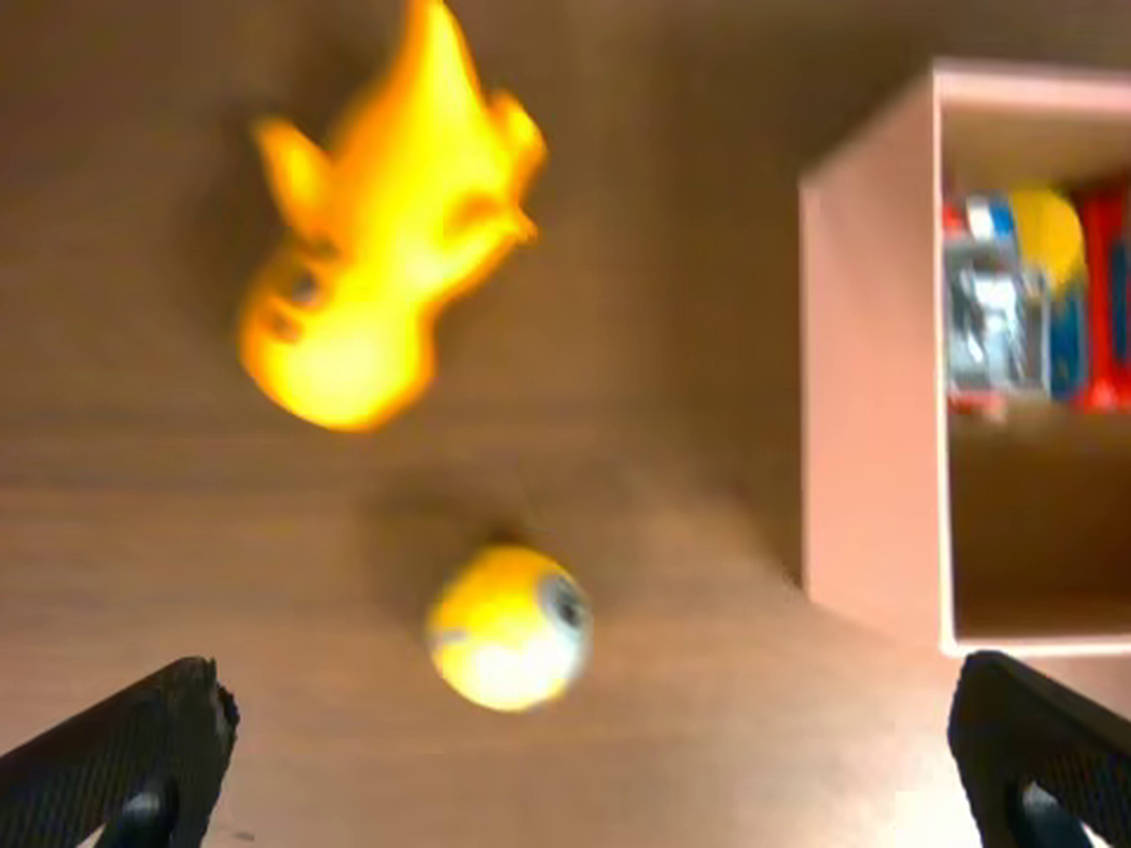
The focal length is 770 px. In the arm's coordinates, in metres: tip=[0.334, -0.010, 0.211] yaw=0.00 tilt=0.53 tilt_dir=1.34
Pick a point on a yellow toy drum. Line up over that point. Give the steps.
Yellow toy drum: pixel (507, 623)
Going straight down, the gripper lands at: (521, 547)
Gap right in the image ~ -0.005 m
Gap up in the image ~ -0.024 m
Image right, in the arm's axes = (cos(yaw), sin(yaw)) = (cos(0.00), sin(0.00)) = (1.000, 0.000)
Image up, in the arm's axes = (-sin(yaw), cos(yaw)) = (0.000, 1.000)
Move = gap right * image right + gap up * image up = -0.005 * (1.000, 0.000) + (-0.024) * (0.000, 1.000) = (-0.005, -0.024) m
New position = tip + move = (0.334, -0.010) + (-0.005, -0.024) = (0.329, -0.034) m
Length of the move = sqrt((-0.005)**2 + (-0.024)**2) = 0.025 m
Lined up already (within 0.02 m)? 0.025 >= 0.02, so no
